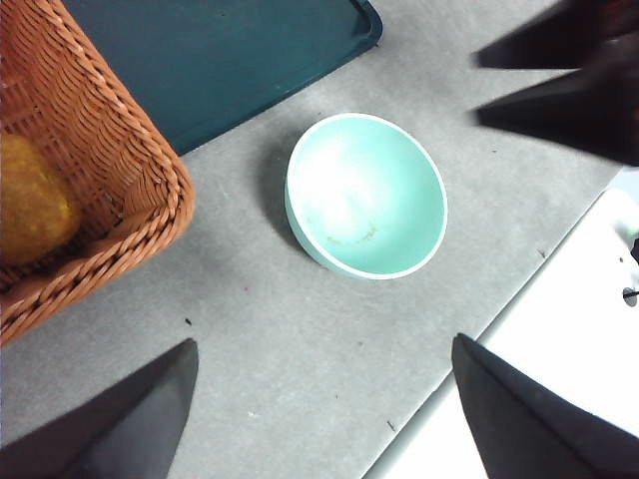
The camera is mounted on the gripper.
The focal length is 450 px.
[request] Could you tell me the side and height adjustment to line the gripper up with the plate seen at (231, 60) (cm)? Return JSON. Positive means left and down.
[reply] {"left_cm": 7.6, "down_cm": -7.8}
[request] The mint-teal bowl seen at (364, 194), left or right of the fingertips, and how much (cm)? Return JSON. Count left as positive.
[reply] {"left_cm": -3.0}
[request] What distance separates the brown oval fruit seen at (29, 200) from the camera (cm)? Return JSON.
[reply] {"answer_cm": 23.0}
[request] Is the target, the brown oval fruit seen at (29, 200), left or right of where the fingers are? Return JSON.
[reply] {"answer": "left"}
